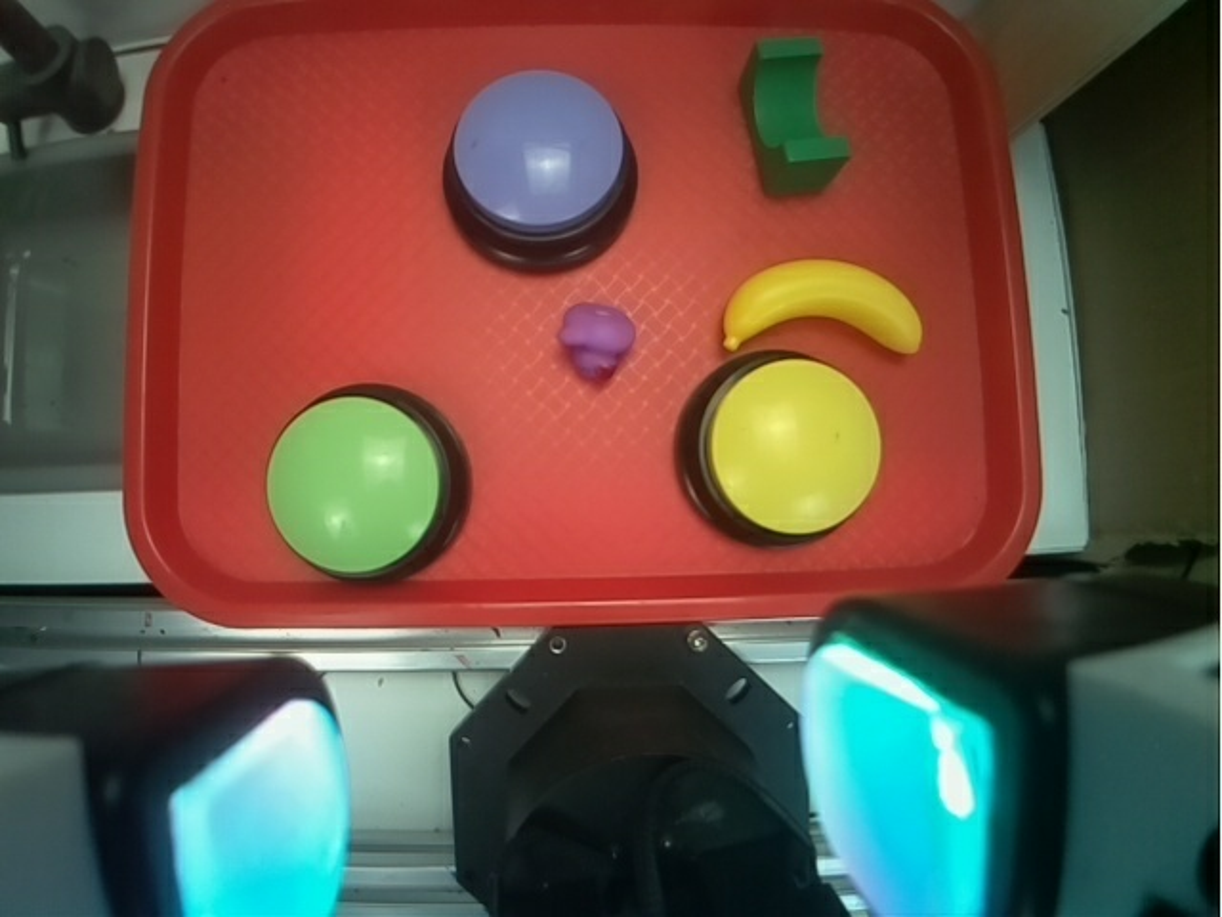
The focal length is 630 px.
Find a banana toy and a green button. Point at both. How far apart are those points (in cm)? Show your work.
Banana toy: pixel (827, 302), depth ≈ 26.8 cm
Green button: pixel (354, 486), depth ≈ 24.4 cm
Offset in the image plane ≈ 21.0 cm
Depth offset = 26.8 - 24.4 = 2.4 cm
Total distance = √(offset in the image plane² + depth offset²) = √(21.0² + 2.4²) = 21.1 cm
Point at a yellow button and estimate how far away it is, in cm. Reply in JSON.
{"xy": [795, 446], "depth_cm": 25.1}
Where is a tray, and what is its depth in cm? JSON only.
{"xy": [191, 289], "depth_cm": 28.0}
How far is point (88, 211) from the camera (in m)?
0.282
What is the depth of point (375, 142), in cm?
28.7
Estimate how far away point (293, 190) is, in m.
0.285
